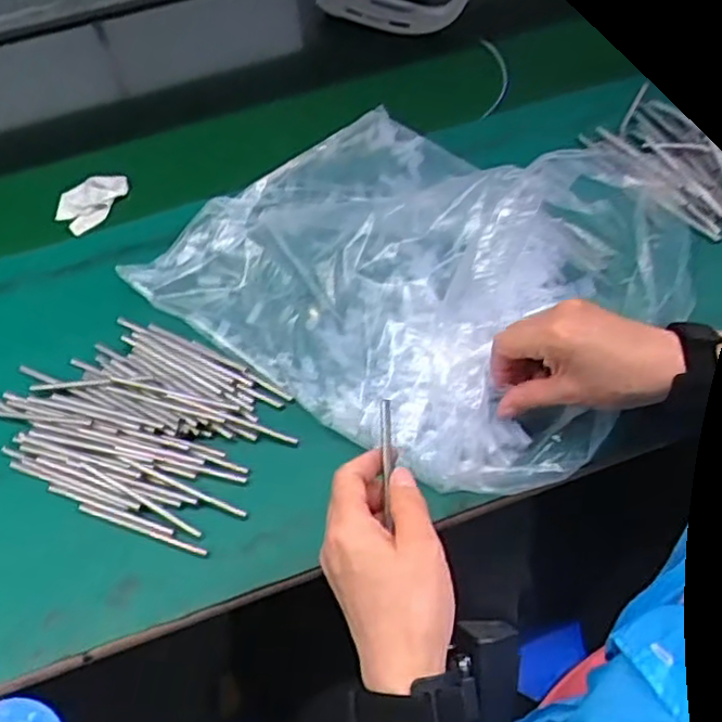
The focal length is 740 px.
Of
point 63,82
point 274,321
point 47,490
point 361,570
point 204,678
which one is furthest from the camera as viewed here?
point 63,82

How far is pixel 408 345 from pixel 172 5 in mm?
763

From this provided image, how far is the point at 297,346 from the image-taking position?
604mm

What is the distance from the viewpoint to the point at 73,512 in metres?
0.548

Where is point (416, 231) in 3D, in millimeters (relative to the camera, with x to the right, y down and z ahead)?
(49, -115, 652)

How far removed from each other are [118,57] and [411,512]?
3.774 feet

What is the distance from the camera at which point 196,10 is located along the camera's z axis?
1.080m

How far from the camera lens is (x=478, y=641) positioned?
391 millimetres

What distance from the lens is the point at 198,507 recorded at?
541 mm

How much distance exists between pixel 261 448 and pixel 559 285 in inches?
11.47

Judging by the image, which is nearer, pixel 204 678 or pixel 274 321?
pixel 274 321

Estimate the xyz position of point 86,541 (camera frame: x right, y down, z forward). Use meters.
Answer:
(-0.200, 0.131, 0.535)

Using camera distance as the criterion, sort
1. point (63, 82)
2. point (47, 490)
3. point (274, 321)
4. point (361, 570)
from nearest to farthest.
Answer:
point (361, 570) → point (47, 490) → point (274, 321) → point (63, 82)

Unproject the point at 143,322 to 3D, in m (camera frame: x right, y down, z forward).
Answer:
(-0.190, -0.034, 0.643)

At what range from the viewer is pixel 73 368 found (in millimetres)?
618

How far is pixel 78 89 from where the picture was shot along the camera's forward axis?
141.4 cm

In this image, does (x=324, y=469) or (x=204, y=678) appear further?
(x=204, y=678)

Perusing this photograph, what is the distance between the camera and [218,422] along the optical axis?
0.574m

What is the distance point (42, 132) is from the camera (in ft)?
5.134

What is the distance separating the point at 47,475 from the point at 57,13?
0.736m

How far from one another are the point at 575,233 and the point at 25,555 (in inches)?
19.76

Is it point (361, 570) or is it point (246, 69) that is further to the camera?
point (246, 69)

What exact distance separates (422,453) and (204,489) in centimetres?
16.4
